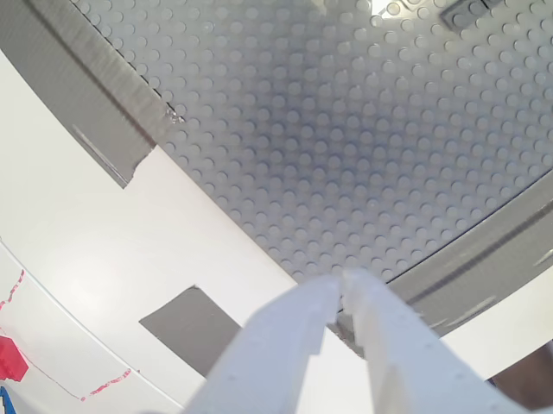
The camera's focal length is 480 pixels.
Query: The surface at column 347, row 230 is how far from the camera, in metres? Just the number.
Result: 0.201
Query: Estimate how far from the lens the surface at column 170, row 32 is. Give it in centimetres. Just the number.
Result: 17.0
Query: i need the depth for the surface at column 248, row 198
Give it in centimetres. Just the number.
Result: 19.8
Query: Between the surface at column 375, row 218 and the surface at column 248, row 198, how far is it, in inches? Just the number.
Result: 2.1
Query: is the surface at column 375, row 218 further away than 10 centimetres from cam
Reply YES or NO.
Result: YES.
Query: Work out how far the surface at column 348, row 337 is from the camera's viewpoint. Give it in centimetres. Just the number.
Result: 22.8
